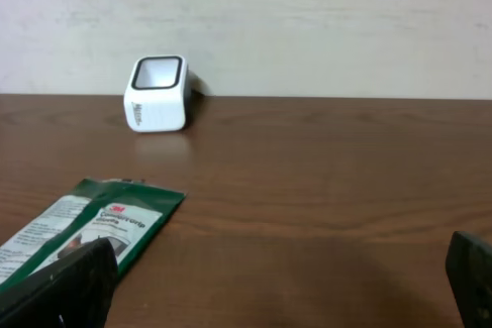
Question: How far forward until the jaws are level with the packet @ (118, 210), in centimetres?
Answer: 20.1 cm

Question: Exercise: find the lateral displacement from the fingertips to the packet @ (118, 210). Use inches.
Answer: 6.3 in left

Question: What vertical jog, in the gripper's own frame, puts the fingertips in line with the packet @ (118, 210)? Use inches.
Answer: 5.0 in down

